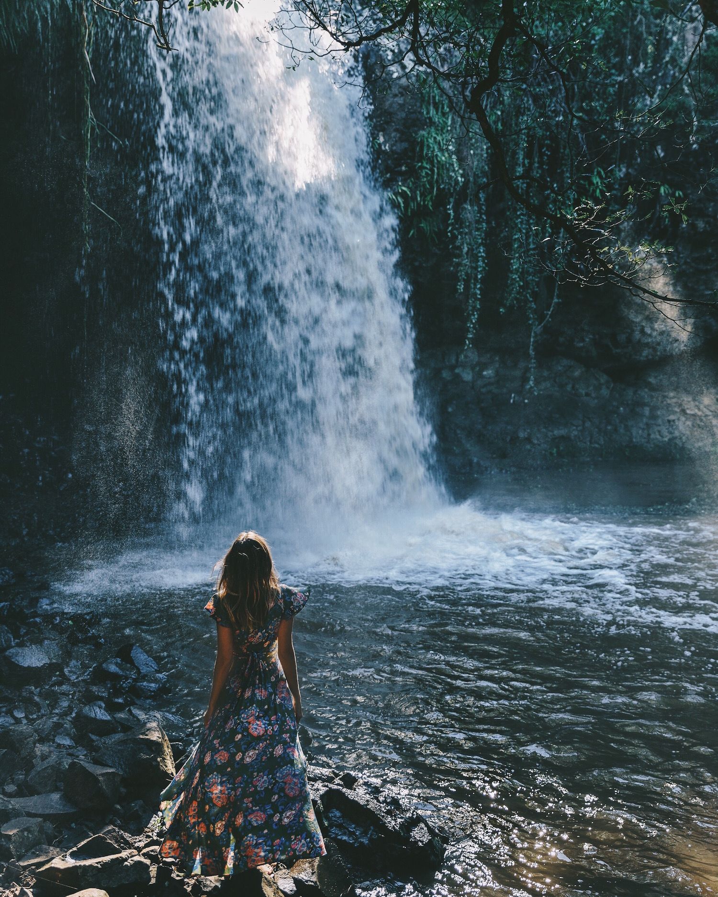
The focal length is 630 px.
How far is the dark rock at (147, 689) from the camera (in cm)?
460.5
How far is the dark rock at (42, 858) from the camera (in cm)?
274.4
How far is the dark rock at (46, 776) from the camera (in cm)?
322.7
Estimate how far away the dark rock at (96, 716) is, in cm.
385.5
